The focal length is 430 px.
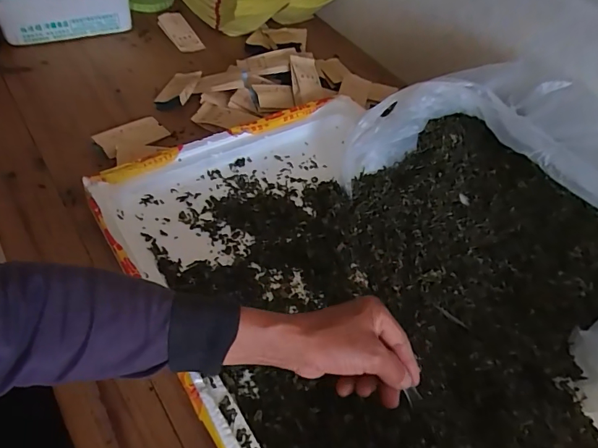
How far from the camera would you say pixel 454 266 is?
0.534 metres

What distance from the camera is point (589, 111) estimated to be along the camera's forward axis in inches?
22.11

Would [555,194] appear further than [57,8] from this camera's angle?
No

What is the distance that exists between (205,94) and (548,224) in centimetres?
53.4

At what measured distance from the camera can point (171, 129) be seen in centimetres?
65.3

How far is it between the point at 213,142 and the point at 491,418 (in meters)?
0.456

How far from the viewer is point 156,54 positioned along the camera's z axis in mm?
773

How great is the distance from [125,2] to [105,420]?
0.697 m

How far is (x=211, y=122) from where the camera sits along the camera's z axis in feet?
2.198

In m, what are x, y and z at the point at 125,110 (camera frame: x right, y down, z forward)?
(-0.278, -0.181, 0.662)

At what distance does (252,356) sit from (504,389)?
266 millimetres

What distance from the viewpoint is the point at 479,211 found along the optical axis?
59.0cm

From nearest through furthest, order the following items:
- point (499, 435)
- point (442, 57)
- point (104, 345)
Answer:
point (104, 345) → point (499, 435) → point (442, 57)

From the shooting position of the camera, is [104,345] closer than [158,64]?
Yes

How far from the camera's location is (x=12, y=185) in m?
0.544

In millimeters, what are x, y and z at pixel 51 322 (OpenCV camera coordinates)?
(-190, 76, 310)

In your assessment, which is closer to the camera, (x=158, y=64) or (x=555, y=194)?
(x=555, y=194)

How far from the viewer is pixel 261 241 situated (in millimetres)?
538

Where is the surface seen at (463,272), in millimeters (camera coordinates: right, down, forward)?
(195, 59, 530)

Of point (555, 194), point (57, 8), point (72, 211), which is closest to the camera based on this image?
point (72, 211)

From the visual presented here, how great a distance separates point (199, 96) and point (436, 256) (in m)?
0.442

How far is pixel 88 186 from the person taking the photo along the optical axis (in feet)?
1.630

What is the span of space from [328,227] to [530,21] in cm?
44.0
